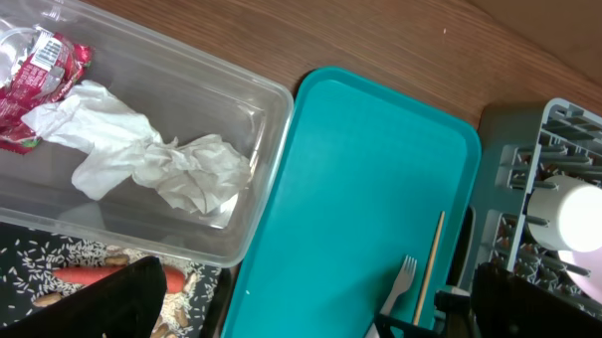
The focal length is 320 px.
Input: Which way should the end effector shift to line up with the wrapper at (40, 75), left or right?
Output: Looks like left.
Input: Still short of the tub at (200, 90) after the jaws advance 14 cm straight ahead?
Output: yes
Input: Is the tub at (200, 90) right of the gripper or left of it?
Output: Left!
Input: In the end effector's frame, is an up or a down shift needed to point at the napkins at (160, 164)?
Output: Move down.
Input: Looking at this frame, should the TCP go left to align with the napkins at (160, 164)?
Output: yes
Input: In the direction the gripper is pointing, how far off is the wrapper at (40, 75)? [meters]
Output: Close to 0.226 m.
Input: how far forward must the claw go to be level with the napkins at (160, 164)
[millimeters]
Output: Roughly 226 mm ahead of the tips.
